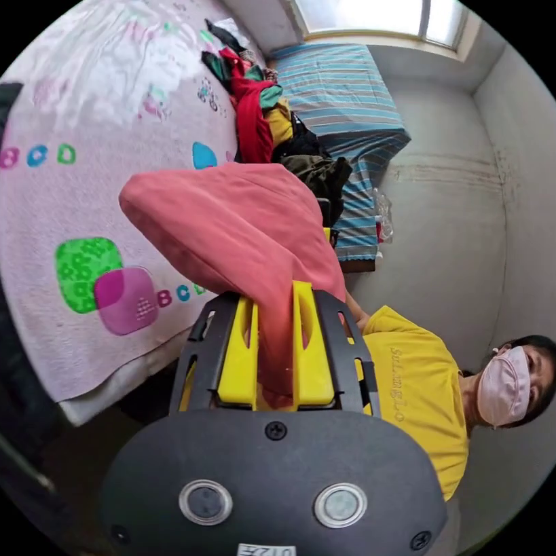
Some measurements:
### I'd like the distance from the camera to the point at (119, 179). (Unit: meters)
About 0.280m.

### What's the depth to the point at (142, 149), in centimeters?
About 32.1cm.

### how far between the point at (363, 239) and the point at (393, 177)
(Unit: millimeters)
About 1075mm.

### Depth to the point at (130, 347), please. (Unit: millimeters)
About 295mm.

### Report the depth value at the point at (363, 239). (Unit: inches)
About 56.4in.

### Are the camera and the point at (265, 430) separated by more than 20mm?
Yes.

